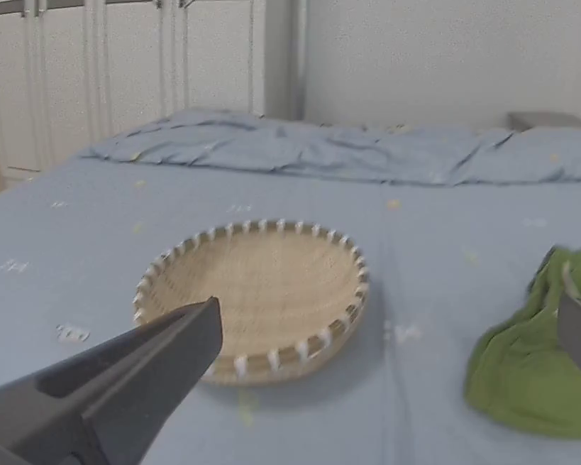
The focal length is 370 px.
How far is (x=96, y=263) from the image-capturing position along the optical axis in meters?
0.613

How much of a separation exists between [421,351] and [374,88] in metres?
1.638

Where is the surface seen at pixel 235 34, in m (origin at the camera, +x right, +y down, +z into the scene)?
(-0.247, -0.742, 1.311)

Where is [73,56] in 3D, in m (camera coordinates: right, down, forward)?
(-1.026, -0.706, 1.485)

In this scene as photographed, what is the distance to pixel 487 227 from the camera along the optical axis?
658 millimetres

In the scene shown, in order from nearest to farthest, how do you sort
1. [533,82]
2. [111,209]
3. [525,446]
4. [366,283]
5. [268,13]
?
[525,446] < [366,283] < [111,209] < [268,13] < [533,82]

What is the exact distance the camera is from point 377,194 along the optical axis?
827 mm

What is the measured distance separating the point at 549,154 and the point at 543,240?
42.6cm

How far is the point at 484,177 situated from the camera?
845 millimetres

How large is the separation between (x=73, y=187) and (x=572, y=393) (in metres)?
1.031

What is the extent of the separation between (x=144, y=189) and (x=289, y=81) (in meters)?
1.200

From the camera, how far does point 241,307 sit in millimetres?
522

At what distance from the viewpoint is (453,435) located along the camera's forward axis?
32.6cm

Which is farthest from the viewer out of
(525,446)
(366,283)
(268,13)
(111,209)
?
(268,13)

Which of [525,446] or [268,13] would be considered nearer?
[525,446]

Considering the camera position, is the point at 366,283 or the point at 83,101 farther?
the point at 83,101

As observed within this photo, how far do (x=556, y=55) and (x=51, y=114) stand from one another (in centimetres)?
264.5

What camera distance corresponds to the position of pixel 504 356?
366mm

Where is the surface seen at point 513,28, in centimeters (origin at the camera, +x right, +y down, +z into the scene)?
(113.5, -102.2, 146.2)

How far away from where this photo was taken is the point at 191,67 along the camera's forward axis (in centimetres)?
140.7

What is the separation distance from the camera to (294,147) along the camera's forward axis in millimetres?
984

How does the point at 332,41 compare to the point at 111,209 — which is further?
the point at 332,41

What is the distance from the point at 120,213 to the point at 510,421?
2.453 feet
